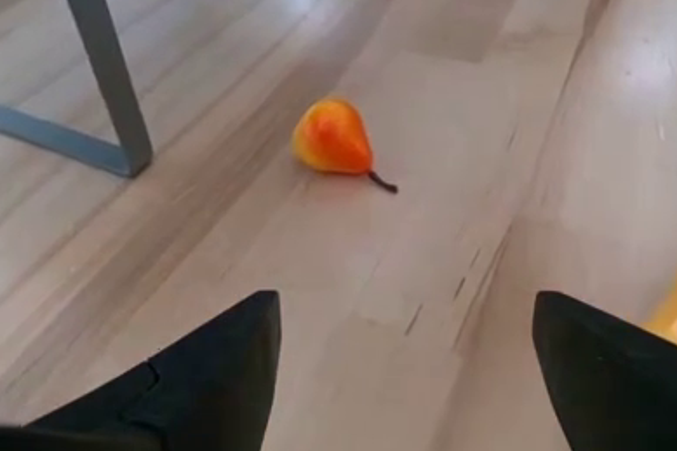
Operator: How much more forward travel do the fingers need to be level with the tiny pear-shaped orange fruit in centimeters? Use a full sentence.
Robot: Counting only the direction the gripper points, the tiny pear-shaped orange fruit is ahead of the jaw tips by 14.0 centimetres.
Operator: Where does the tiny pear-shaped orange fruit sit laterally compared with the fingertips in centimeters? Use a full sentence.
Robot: To line the gripper up with the tiny pear-shaped orange fruit, it needs to move 2.2 centimetres to the left.
